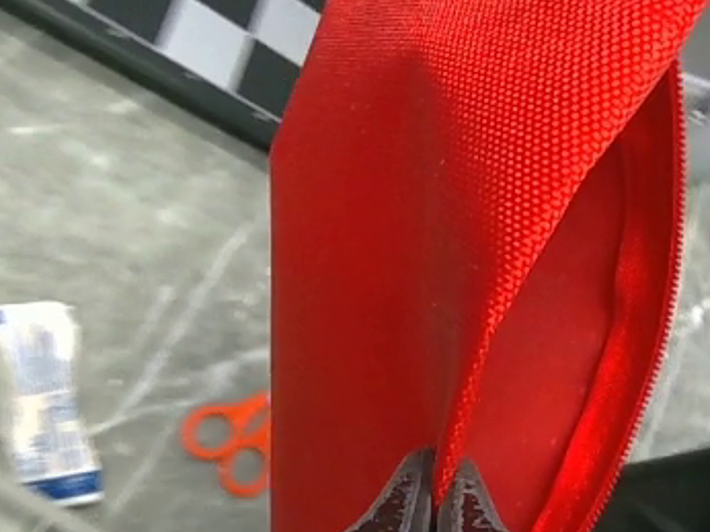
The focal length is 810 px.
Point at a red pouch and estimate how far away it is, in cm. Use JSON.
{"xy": [477, 159], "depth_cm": 11.8}
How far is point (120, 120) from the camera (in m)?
0.367
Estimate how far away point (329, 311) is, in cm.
16.1
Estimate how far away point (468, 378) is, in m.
0.117
